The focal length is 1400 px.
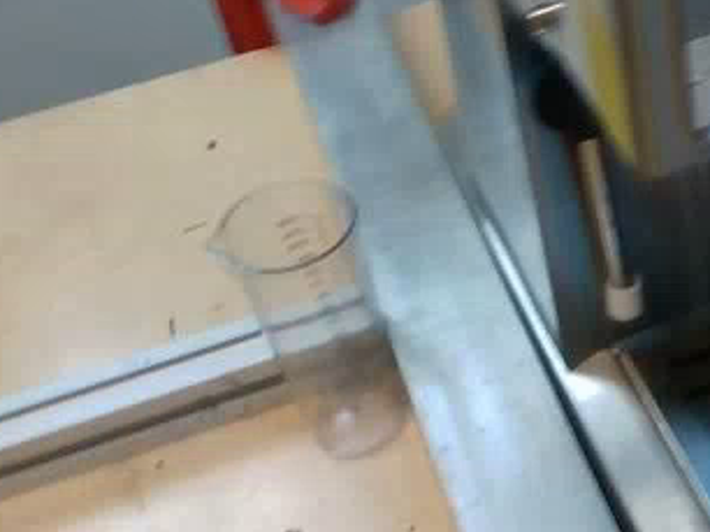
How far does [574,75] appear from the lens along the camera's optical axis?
1.212 ft

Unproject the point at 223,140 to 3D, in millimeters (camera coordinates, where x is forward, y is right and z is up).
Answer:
(777, -70, 68)

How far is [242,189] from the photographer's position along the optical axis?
0.742 m

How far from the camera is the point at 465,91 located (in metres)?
0.554

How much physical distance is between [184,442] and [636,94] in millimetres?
354

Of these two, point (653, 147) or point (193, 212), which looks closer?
point (653, 147)

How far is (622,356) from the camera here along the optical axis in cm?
51.9

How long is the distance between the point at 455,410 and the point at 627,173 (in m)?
0.116

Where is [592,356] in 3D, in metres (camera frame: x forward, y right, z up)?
(0.526, 0.090, -0.034)

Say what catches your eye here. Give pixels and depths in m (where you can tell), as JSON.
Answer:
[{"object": "measuring glass", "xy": [314, 317]}, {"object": "worktop", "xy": [17, 252], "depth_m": 0.746}]

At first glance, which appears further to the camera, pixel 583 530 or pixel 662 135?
pixel 583 530

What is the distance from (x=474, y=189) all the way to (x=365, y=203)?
50 mm

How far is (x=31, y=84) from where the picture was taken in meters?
1.133

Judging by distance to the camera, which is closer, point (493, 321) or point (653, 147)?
point (653, 147)

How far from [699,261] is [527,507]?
0.111 metres

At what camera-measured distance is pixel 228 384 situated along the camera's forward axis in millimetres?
608

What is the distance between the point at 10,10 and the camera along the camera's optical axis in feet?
3.613

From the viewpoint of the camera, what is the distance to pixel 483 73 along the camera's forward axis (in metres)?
0.499
